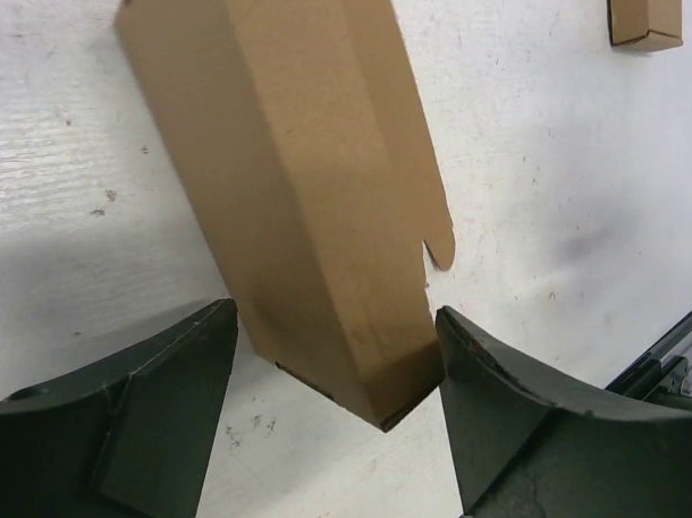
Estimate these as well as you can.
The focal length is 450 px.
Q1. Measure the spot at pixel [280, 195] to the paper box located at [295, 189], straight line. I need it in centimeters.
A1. 0.7 centimeters

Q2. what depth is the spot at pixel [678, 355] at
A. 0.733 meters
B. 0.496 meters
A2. B

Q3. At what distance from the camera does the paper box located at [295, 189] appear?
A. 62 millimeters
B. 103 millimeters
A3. B

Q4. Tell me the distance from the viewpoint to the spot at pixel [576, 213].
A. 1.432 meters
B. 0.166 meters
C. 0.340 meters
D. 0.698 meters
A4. C

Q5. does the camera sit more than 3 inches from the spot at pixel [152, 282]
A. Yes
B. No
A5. A

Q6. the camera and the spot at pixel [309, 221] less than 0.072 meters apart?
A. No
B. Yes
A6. A

